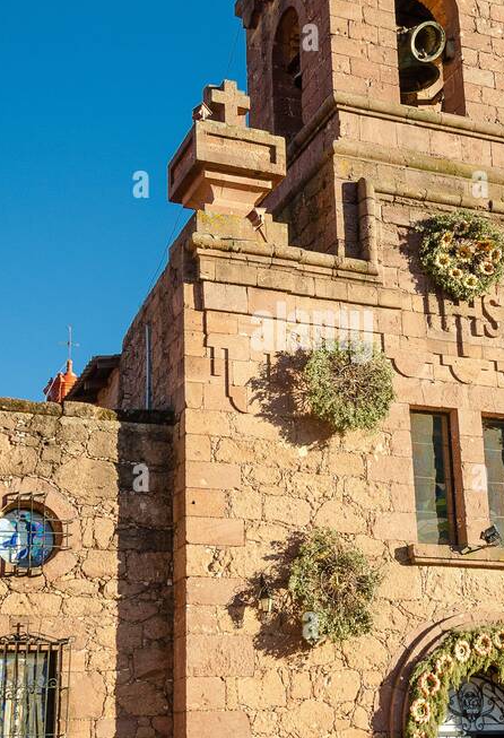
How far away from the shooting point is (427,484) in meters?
15.9

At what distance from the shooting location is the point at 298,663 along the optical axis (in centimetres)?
1412

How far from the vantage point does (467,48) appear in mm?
18671

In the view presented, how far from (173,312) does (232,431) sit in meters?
2.14

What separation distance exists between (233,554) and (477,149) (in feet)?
25.3

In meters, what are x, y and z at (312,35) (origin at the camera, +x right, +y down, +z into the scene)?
(0.94, -5.13, 18.22)

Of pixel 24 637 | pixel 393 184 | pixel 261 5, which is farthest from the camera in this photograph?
pixel 261 5

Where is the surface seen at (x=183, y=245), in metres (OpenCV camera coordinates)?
(-0.89, -1.62, 15.62)

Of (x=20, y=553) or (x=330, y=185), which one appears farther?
(x=330, y=185)

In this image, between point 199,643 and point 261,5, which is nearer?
point 199,643

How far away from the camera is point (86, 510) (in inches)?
572

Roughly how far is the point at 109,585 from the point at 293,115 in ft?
30.0

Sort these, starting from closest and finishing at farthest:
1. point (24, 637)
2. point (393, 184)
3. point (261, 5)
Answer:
point (24, 637), point (393, 184), point (261, 5)

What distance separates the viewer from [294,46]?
19847mm

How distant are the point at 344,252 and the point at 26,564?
599 cm

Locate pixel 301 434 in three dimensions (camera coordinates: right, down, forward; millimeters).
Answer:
(631, 837, 15071)

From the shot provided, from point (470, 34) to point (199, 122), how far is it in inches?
206

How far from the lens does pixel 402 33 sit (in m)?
18.7

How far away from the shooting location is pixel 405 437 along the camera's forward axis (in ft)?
51.3

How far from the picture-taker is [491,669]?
1538 cm

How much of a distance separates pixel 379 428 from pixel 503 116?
6.07 m

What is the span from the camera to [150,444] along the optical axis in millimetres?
15027

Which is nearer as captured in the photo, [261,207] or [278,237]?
[278,237]
